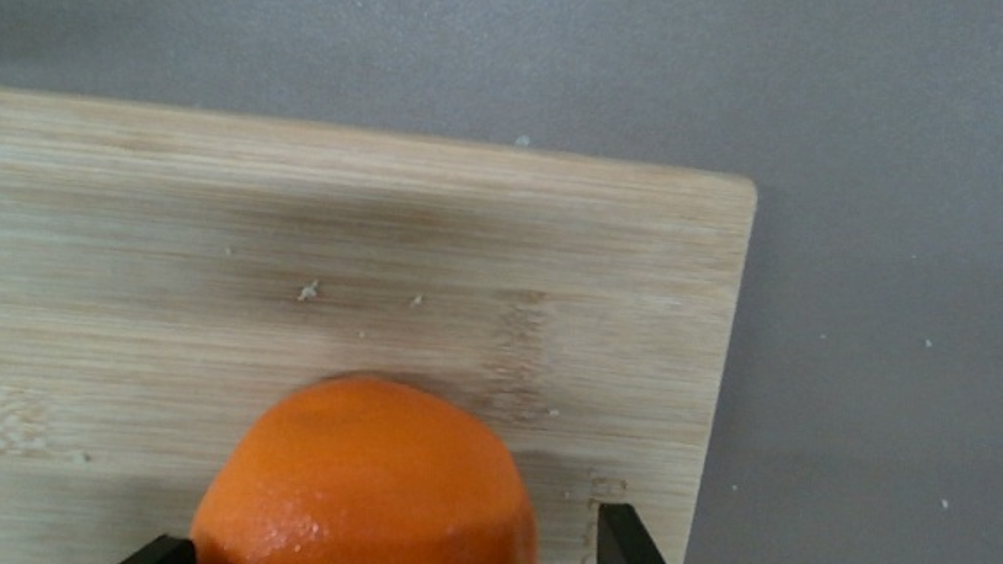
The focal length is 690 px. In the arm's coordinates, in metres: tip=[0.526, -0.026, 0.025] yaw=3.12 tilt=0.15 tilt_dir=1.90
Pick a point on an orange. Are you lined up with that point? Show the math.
Orange: at (365, 527)
Spot straight below the gripper: (396, 519)
Offset right in the image ~ -0.004 m
Offset up in the image ~ 0.019 m
Image right, in the arm's axes = (cos(yaw), sin(yaw)) = (cos(3.12), sin(3.12)) = (-1.000, 0.022)
Image up, in the arm's axes = (-sin(yaw), cos(yaw)) = (-0.022, -1.000)
Move = offset right * image right + offset up * image up = -0.004 * (-1.000, 0.022) + 0.019 * (-0.022, -1.000) = (0.004, -0.019) m
Goal = tip + move = (0.526, -0.026) + (0.004, -0.019) = (0.530, -0.045) m
Distance to move = sqrt(0.004**2 + (-0.019)**2) = 0.019 m
Lined up (within 0.02 m)? 0.019 < 0.02, so yes
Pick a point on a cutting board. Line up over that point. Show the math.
Cutting board: at (104, 278)
Spot straight below the gripper: (396, 519)
Offset right in the image ~ -0.068 m
Offset up in the image ~ 0.058 m
Image right, in the arm's axes = (cos(yaw), sin(yaw)) = (cos(3.12), sin(3.12)) = (-1.000, 0.022)
Image up, in the arm's axes = (-sin(yaw), cos(yaw)) = (-0.022, -1.000)
Move = offset right * image right + offset up * image up = -0.068 * (-1.000, 0.022) + 0.058 * (-0.022, -1.000) = (0.067, -0.059) m
Goal = tip + move = (0.526, -0.026) + (0.067, -0.059) = (0.593, -0.085) m
Distance to move = sqrt(0.067**2 + (-0.059)**2) = 0.089 m
Lined up before the move (within 0.02 m)? 0.089 >= 0.02, so no
